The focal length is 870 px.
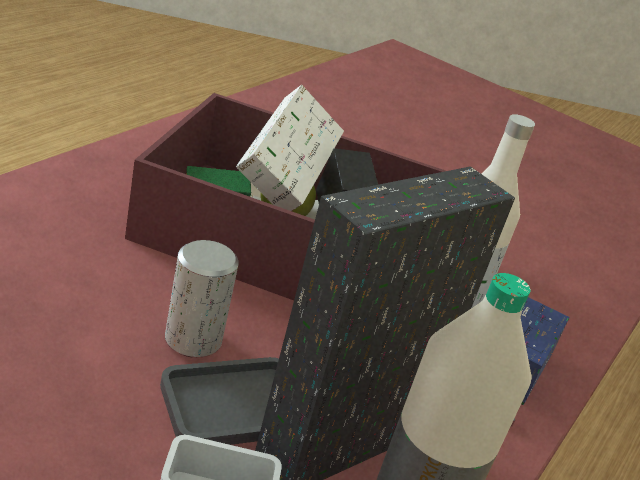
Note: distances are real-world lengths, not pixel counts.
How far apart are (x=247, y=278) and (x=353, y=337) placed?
38.4cm

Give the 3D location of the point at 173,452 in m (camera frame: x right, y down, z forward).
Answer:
(-0.135, 0.195, 0.799)

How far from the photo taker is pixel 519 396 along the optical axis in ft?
2.245

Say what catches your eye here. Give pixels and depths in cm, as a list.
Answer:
- box (291, 150): 112.8 cm

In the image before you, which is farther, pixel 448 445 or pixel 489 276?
pixel 489 276

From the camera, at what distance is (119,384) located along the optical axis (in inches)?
36.32

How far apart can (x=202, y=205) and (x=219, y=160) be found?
27.1cm

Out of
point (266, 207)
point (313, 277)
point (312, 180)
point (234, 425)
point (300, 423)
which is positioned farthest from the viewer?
point (312, 180)

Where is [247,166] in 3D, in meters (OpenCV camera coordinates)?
(-0.091, -0.092, 1.088)

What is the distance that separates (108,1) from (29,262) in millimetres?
3318

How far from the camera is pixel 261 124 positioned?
1295 millimetres

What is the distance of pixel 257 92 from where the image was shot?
1636 millimetres

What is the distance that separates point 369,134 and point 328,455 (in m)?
0.846

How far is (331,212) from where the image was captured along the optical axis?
0.712m

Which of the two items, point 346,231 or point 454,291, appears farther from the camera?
point 454,291

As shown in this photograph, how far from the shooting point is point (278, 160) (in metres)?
1.100

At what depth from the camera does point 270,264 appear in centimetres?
109.9

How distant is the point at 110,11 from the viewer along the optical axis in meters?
4.019
